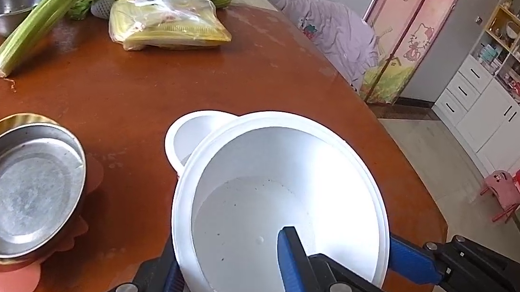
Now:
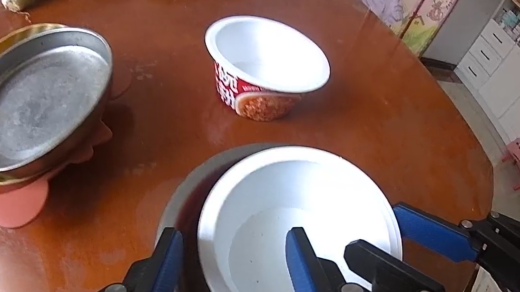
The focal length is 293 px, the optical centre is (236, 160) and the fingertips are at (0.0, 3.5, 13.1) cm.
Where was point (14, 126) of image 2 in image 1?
[8, 211]
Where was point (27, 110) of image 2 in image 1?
[18, 198]
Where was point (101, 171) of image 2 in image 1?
[80, 253]
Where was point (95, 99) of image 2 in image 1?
[74, 198]
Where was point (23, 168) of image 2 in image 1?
[20, 257]
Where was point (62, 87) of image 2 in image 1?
[46, 180]
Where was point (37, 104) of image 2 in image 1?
[26, 194]
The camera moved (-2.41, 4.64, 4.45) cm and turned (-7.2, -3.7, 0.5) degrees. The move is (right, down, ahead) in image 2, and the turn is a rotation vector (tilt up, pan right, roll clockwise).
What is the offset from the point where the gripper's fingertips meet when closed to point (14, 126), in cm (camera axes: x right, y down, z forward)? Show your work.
In image 1: (8, 211)
Lens distortion: too large to triangulate
Depth ≈ 17.2 cm
Right of the camera ≈ -16.6 cm
Down from the camera ≈ -2.5 cm
From the fingertips = (right, down, depth) - fingertips = (-16.6, -2.5, 17.2) - (0.0, 3.5, 13.1) = (-16.6, -6.0, 4.1) cm
Between the fingers? no
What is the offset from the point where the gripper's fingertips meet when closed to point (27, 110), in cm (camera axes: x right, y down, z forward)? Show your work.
In image 1: (18, 198)
Lens distortion: too large to triangulate
Depth ≈ 17.9 cm
Right of the camera ≈ -15.8 cm
Down from the camera ≈ -3.8 cm
From the fingertips = (right, down, depth) - fingertips = (-15.8, -3.8, 17.9) - (0.0, 3.5, 13.1) = (-15.8, -7.3, 4.8) cm
Between the fingers? no
